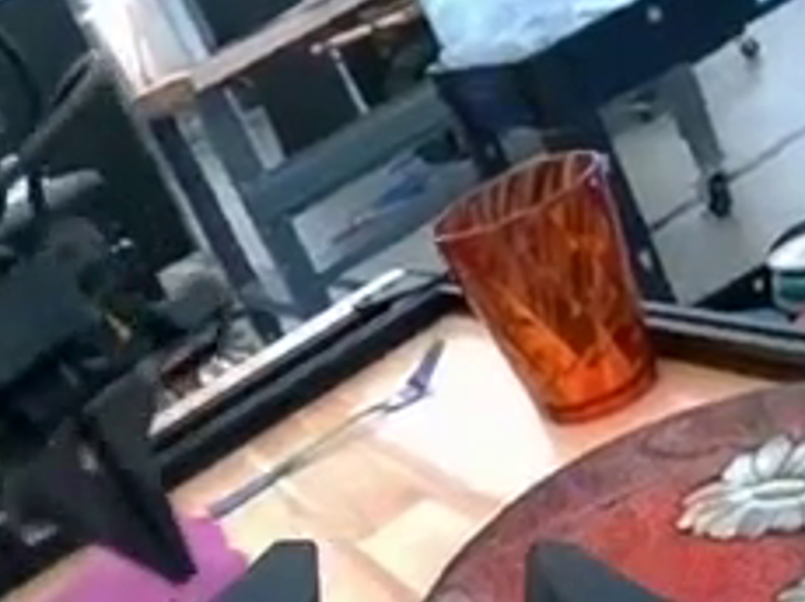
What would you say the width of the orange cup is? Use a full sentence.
The true width of the orange cup is 7.8 cm.
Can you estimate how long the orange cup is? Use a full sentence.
Physically, the orange cup is about 14.2 cm in length.
